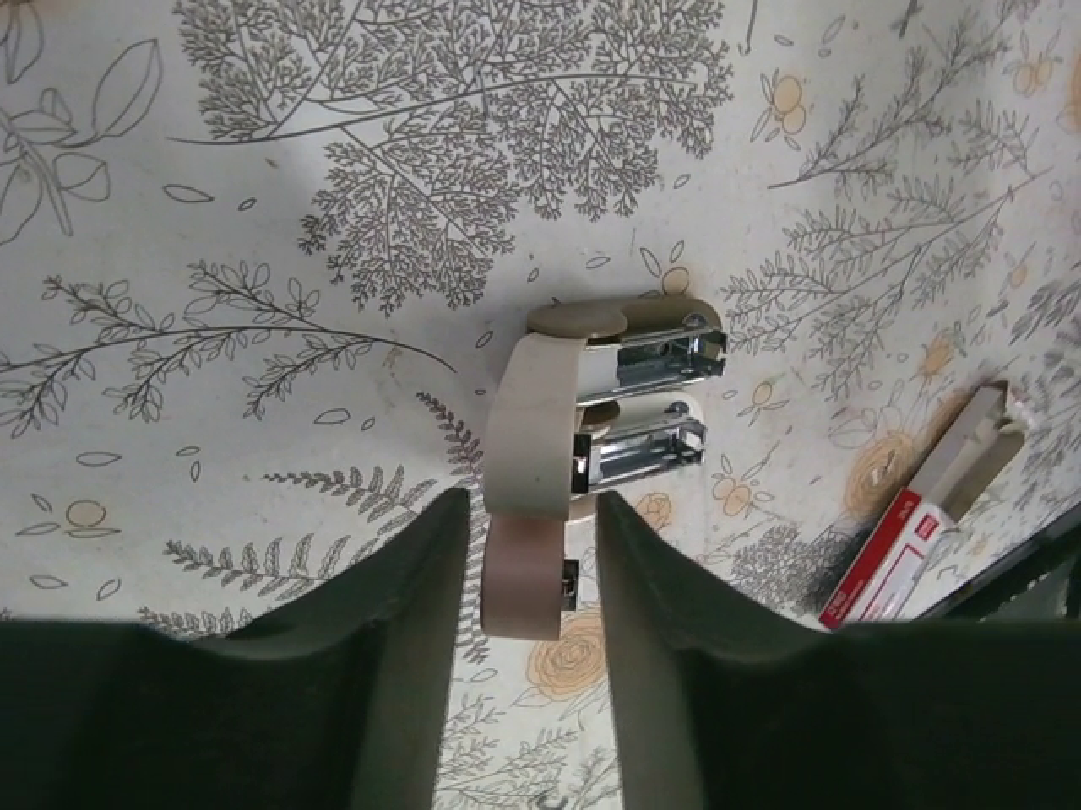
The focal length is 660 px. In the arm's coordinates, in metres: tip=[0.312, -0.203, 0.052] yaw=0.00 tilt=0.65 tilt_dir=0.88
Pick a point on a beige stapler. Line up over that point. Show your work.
Beige stapler: pixel (537, 422)
Where the gripper would land: (465, 430)
Error right in the picture ≈ -0.003 m
Error up in the picture ≈ 0.024 m
Picture right, in the arm's axes = (cos(yaw), sin(yaw)) = (cos(0.00), sin(0.00)) = (1.000, 0.000)
Picture up, in the arm's axes = (-sin(yaw), cos(yaw)) = (0.000, 1.000)
Move = error right * picture right + error up * picture up = -0.003 * (1.000, 0.000) + 0.024 * (0.000, 1.000) = (-0.003, 0.024) m
Target = tip + move = (0.312, -0.203) + (-0.003, 0.024) = (0.309, -0.179) m
Length of the move = sqrt((-0.003)^2 + 0.024^2) = 0.024 m
Already lined up (within 0.02 m)? 0.024 >= 0.02, so no
